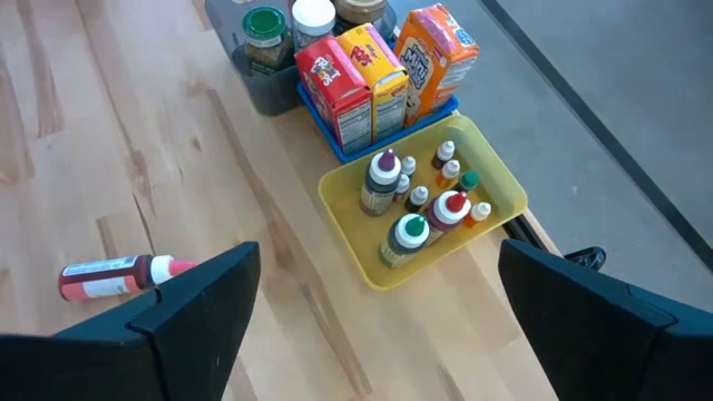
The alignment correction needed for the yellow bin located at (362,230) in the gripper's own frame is 1 mm to the left and 120 mm down.
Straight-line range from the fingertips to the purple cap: 219 mm.
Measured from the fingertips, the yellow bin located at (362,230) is 301 mm away.
